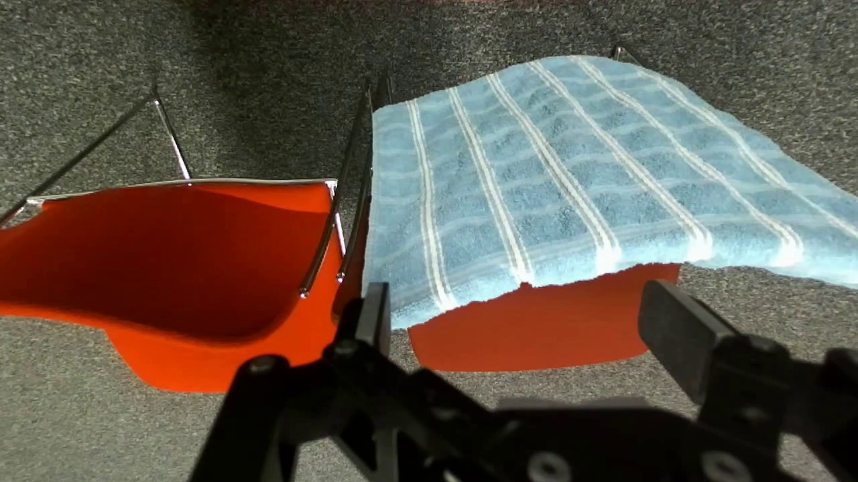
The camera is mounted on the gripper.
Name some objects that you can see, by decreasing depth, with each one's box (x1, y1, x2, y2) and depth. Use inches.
- red plastic chair: [334, 212, 680, 372], 30.3 in
- red plastic chair: [0, 91, 345, 392], 17.3 in

